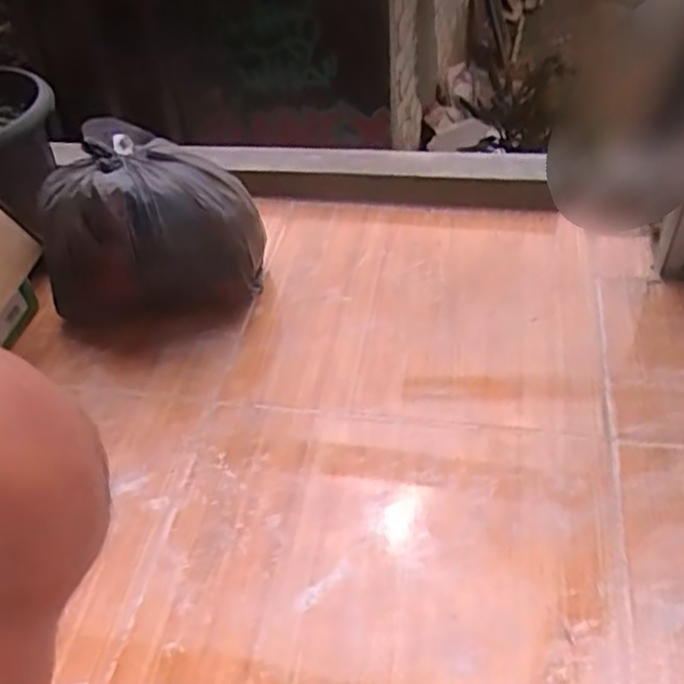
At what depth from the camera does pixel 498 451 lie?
2.276 ft

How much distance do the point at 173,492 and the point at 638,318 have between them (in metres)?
0.546

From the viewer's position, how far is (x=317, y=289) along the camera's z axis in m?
0.885

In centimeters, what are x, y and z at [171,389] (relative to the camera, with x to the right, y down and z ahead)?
(-18.8, 5.2, 77.8)

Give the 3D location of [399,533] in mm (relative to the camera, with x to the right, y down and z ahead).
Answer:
(51, 169, 626)

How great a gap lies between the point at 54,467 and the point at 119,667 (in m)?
0.411

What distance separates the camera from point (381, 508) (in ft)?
2.124

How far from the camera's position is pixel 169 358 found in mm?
821

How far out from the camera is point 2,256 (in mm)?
835

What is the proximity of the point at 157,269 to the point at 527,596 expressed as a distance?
496 millimetres

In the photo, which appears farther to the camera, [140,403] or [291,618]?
[140,403]

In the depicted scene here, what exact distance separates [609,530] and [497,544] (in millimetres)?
100

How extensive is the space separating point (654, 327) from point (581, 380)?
12.2 centimetres

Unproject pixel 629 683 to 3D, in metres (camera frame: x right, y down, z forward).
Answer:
(0.213, 0.254, 0.527)

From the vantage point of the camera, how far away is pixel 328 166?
102.8 centimetres

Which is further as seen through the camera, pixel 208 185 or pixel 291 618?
pixel 208 185

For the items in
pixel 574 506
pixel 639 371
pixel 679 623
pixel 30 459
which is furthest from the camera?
pixel 639 371

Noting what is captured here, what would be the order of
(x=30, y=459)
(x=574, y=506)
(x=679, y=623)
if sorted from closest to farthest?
(x=30, y=459)
(x=679, y=623)
(x=574, y=506)

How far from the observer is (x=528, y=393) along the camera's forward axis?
750 mm

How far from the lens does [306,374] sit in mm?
786

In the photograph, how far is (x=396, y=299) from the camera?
0.866 meters

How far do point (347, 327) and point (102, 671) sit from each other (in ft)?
1.439

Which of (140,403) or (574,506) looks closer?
(574,506)
